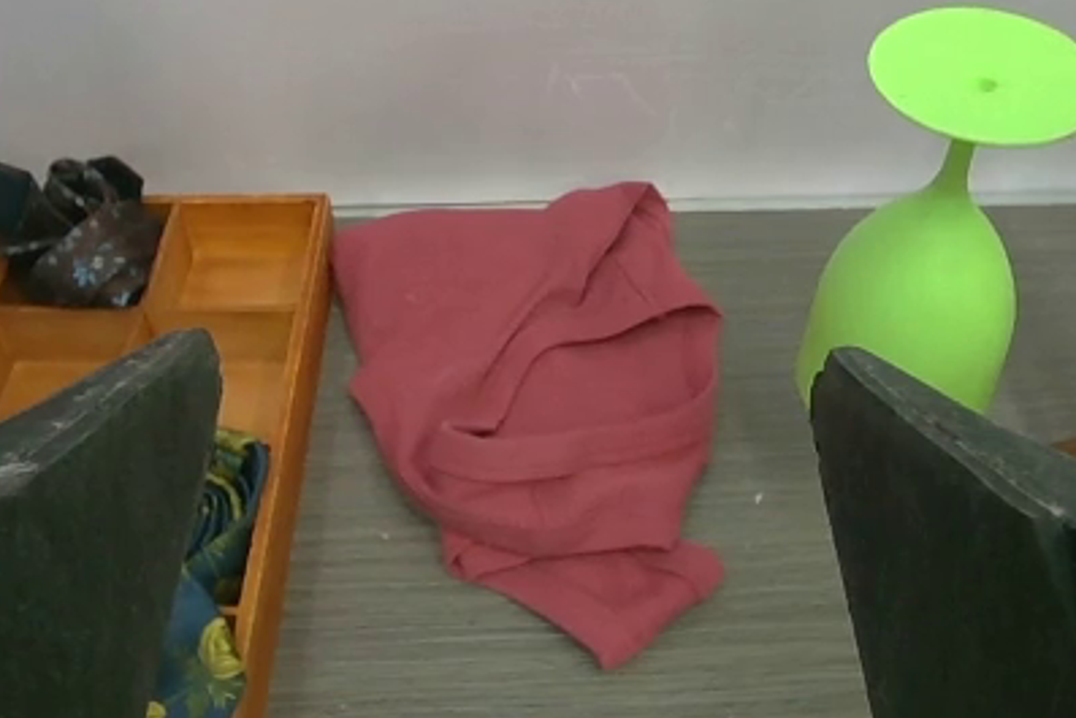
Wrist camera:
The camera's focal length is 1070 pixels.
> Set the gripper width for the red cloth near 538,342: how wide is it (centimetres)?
16.5 centimetres
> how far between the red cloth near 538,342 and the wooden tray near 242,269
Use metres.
0.194 metres
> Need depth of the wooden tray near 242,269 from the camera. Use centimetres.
63.5 centimetres
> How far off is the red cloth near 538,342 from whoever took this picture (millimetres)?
562 millimetres
